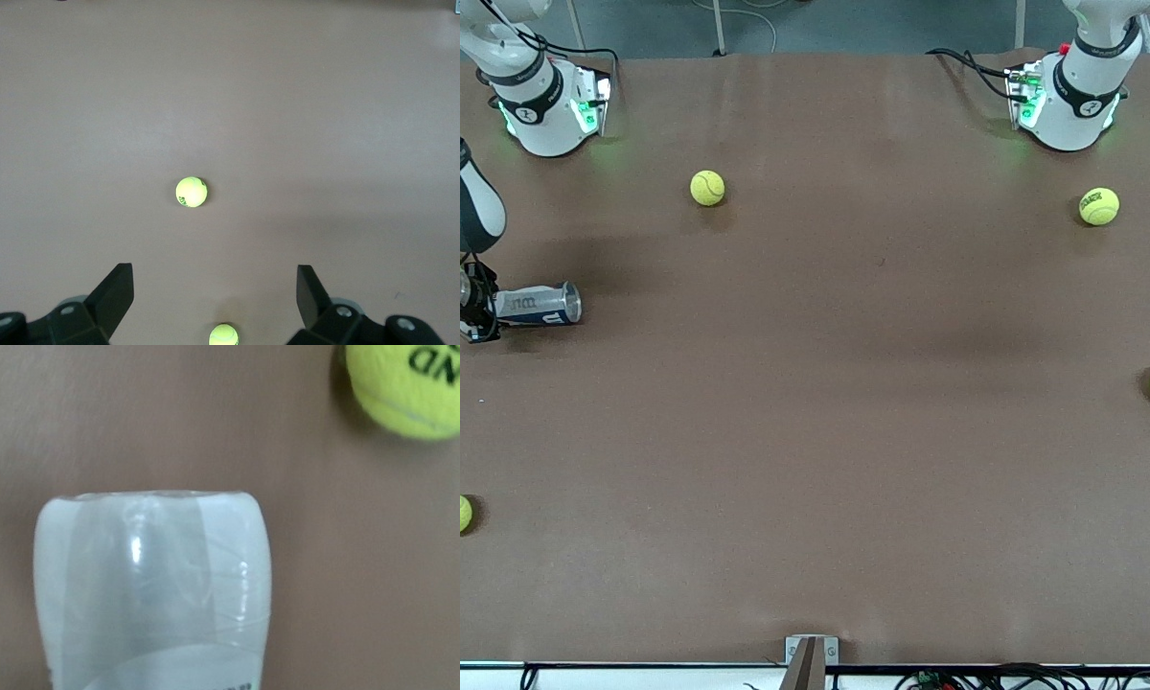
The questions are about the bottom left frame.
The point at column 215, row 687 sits 10.4cm from the camera.
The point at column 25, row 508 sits 15.5cm from the camera.
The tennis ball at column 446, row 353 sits 14.3cm from the camera.
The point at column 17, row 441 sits 15.2cm from the camera.
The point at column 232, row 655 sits 10.7cm from the camera.
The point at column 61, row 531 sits 10.5cm from the camera.
